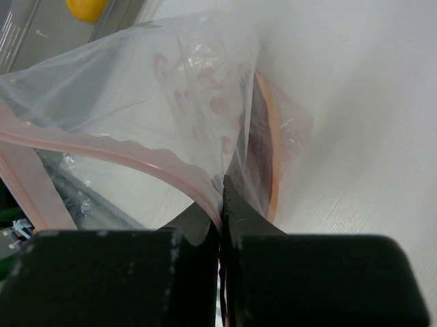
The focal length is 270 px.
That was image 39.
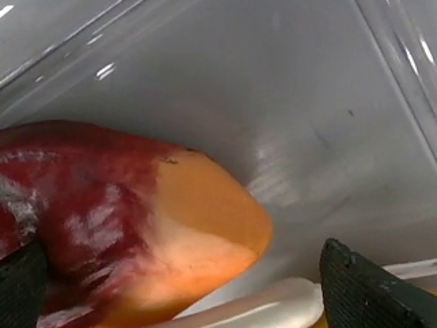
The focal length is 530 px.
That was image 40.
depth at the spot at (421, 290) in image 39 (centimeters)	2.9
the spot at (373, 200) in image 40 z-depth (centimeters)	16.6
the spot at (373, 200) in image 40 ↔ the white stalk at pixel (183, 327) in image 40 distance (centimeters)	7.0
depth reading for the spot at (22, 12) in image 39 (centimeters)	52.7
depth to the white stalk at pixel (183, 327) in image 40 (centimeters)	14.7
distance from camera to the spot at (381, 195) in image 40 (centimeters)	16.5
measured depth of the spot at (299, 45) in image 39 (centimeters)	38.9
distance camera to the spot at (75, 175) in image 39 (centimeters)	48.0
